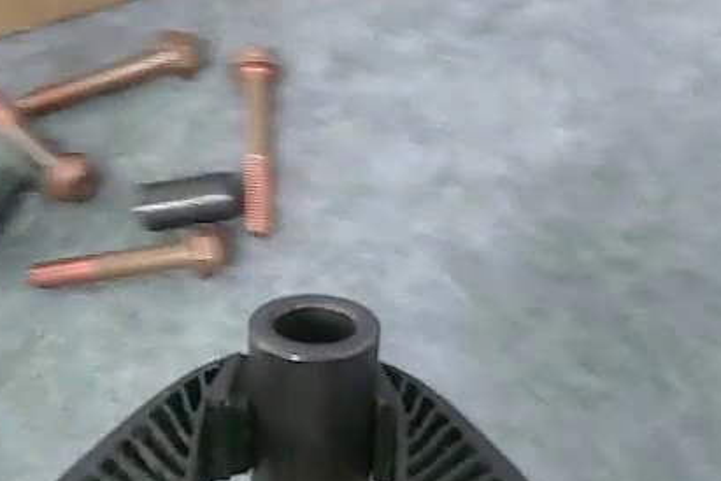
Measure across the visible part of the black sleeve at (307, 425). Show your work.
Real size ~ 1.9 cm
Edges: (253, 422), (376, 431)
Size in pixels = sqrt((376 - 253)**2 + (431 - 422)**2) = 123 px
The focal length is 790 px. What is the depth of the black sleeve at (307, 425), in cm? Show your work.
Depth = focal length * real size / size in pixels = 790 * 1.9 / 123 = 12.2 cm
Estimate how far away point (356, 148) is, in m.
0.301
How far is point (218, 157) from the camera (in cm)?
30.6
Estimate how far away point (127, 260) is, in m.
0.286
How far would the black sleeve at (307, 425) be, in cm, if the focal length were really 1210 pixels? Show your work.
Depth = focal length * real size / size in pixels = 1210 * 1.9 / 123 = 18.7 cm
